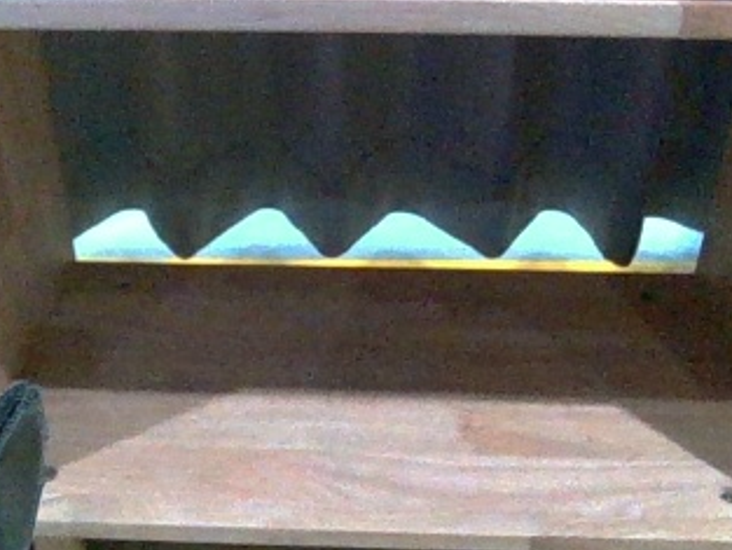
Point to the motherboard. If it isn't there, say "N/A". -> N/A
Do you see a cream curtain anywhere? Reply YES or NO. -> NO
